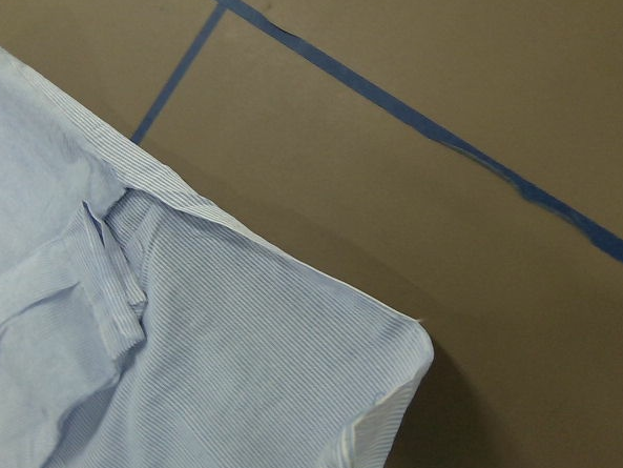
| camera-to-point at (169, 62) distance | 0.377 meters |
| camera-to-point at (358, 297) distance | 0.294 meters |
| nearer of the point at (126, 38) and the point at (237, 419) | the point at (237, 419) |
